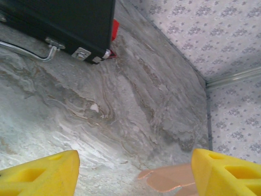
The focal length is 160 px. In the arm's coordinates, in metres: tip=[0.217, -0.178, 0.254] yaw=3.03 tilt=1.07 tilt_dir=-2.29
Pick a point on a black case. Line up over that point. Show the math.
Black case: at (61, 20)
Spot straight below the gripper: (27, 157)
Gap right in the picture ≈ -0.008 m (measured in the arm's xy plane; from this camera angle, the point appears right of the landing spot)
Gap up in the picture ≈ 0.226 m
Picture right, in the arm's axes = (cos(yaw), sin(yaw)) = (cos(3.03), sin(3.03)) = (-0.994, 0.111)
Picture up, in the arm's axes = (-sin(yaw), cos(yaw)) = (-0.111, -0.994)
Move = gap right × picture right + gap up × picture up = -0.008 × (-0.994, 0.111) + 0.226 × (-0.111, -0.994) = (-0.017, -0.226) m
New position = tip + move = (0.217, -0.178) + (-0.017, -0.226) = (0.200, -0.404) m
Length of the move = √((-0.017)² + (-0.226)²) = 0.227 m
Lined up before the move (within 0.02 m)? 0.227 ≥ 0.02, so no
